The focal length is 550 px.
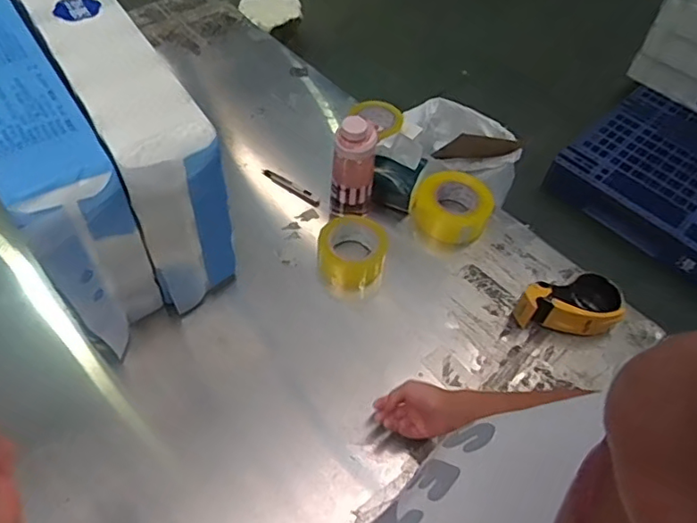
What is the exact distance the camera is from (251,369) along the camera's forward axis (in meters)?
0.858

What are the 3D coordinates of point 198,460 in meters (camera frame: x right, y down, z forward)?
(-0.207, 0.273, 0.762)

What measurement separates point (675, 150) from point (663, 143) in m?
0.053

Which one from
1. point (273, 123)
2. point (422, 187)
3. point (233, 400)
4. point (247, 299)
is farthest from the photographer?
point (273, 123)

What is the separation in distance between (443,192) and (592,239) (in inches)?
48.30

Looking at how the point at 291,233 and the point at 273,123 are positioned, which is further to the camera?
the point at 273,123

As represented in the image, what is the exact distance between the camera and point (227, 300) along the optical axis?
0.922 m

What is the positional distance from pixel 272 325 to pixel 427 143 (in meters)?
0.917

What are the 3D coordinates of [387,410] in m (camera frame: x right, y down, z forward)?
(0.055, 0.210, 0.781)

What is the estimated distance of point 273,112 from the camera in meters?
1.227

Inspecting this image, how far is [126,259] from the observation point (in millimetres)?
774

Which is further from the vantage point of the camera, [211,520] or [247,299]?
[247,299]

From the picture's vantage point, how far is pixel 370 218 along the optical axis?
3.349 ft

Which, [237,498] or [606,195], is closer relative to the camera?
[237,498]

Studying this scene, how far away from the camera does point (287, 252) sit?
3.218 ft

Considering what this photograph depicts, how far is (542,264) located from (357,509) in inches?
21.16

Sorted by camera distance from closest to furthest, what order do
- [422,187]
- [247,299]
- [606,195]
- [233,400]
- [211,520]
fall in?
[211,520]
[233,400]
[247,299]
[422,187]
[606,195]

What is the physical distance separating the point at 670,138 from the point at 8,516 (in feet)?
8.356

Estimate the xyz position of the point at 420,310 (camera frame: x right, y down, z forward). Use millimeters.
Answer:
(122, 82, 933)

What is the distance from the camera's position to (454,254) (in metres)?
1.009

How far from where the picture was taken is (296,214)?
3.365ft

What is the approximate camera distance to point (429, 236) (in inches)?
40.41

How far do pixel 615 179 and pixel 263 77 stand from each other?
4.690 feet
